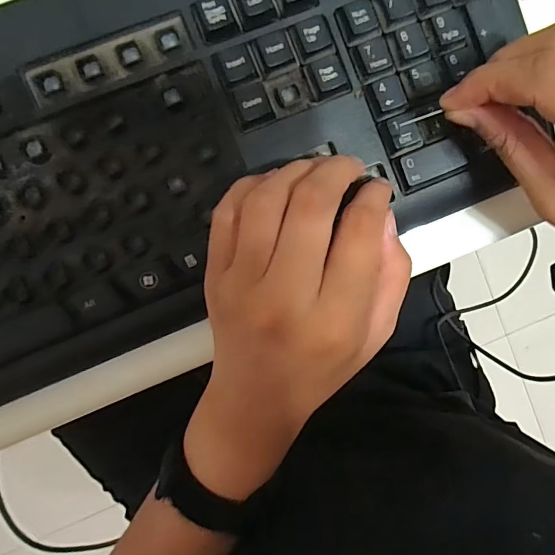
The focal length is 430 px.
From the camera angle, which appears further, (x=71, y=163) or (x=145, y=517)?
(x=145, y=517)

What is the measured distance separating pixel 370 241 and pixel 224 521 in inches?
6.87

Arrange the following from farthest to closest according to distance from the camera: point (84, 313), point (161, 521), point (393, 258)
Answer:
1. point (161, 521)
2. point (84, 313)
3. point (393, 258)

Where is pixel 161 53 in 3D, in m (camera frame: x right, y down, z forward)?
(-0.055, -0.106, 0.198)

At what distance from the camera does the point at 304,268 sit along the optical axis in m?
0.163

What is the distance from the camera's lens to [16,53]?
192 millimetres

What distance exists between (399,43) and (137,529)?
29.9 centimetres

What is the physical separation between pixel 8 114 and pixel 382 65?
0.173m

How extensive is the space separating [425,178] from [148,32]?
148mm

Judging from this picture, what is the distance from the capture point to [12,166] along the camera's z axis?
8.08 inches

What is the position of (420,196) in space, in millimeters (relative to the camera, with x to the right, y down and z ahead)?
(72, -41, 206)

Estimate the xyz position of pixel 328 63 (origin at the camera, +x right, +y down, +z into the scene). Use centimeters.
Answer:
(2.4, -9.9, 18.7)

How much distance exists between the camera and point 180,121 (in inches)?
7.98

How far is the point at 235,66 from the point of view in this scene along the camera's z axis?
18.7cm

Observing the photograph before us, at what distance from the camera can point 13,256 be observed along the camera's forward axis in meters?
0.215

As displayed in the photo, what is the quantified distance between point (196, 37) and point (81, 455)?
1.552 ft

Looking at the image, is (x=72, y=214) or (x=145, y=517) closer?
(x=72, y=214)

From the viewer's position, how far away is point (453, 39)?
18.6 cm

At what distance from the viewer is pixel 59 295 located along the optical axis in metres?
0.214

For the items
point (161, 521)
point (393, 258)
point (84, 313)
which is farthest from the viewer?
point (161, 521)

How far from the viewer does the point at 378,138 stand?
0.201 m

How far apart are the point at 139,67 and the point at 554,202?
7.63 inches
